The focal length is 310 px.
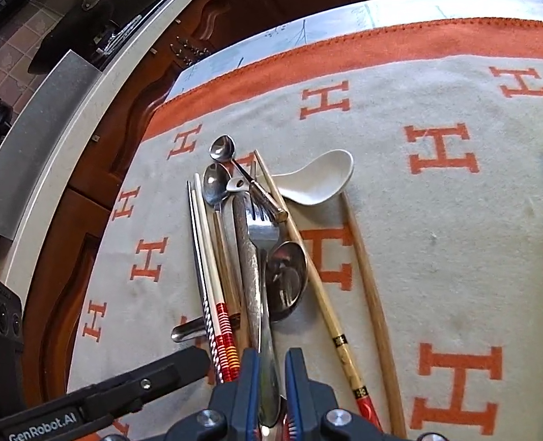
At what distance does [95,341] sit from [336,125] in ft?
1.043

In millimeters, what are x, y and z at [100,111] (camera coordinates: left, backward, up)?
(274, -434, 191)

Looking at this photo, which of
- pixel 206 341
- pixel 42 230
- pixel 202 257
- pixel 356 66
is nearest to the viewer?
pixel 206 341

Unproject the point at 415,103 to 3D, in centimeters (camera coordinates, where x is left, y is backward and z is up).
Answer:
(-10.8, -20.9, 9.4)

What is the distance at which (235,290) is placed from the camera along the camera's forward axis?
20.3 centimetres

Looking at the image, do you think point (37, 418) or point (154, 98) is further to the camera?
point (154, 98)

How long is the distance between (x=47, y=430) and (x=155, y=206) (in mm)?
263

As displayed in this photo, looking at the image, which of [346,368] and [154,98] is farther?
[154,98]

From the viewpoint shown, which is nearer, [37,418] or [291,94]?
[37,418]

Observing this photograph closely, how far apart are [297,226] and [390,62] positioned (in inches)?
7.10

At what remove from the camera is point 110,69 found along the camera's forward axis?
45.2 cm

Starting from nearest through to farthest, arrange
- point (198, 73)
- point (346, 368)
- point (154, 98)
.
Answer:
point (346, 368), point (198, 73), point (154, 98)

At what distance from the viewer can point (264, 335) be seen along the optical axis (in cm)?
16.4

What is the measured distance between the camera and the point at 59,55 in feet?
1.855

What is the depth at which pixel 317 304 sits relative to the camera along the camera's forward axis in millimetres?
177

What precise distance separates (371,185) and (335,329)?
96 mm

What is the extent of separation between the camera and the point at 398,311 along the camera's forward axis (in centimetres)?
15.1

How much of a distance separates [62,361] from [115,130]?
38.9 cm

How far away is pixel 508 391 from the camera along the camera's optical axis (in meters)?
0.101

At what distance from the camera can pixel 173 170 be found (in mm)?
333

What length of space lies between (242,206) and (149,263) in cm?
12.4

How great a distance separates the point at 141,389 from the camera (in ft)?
0.417

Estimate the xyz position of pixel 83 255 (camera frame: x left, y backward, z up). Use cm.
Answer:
(29.3, -42.1, -4.3)
